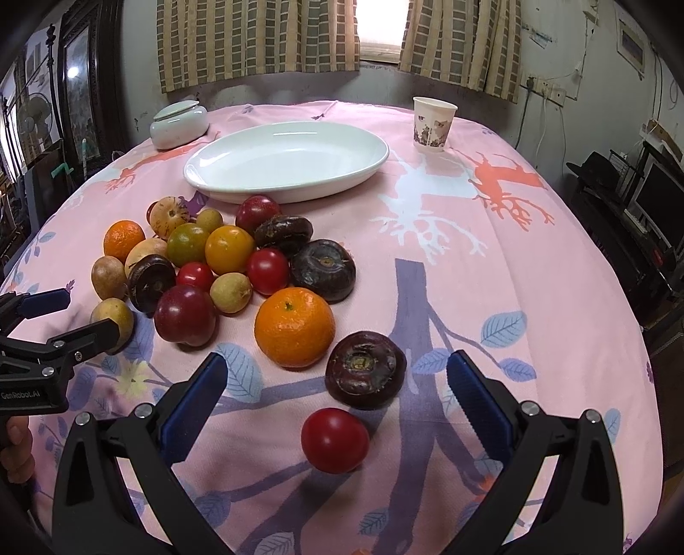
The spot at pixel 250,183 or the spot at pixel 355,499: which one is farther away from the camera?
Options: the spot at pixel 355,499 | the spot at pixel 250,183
the spot at pixel 250,183

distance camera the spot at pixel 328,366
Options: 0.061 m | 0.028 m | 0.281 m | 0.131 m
0.131 m

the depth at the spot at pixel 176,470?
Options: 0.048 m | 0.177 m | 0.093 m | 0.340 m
0.093 m

